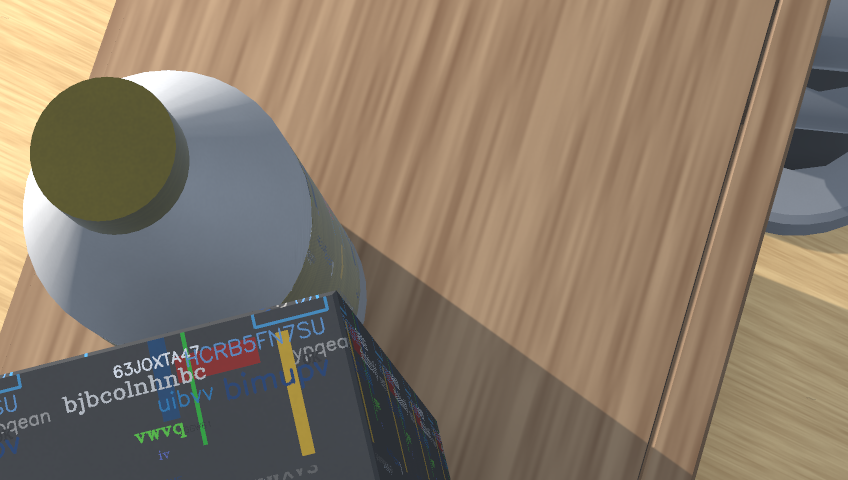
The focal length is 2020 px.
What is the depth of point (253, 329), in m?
0.365
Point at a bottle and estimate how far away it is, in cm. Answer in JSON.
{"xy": [175, 208], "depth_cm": 42.3}
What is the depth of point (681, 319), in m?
0.561
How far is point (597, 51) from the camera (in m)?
0.579
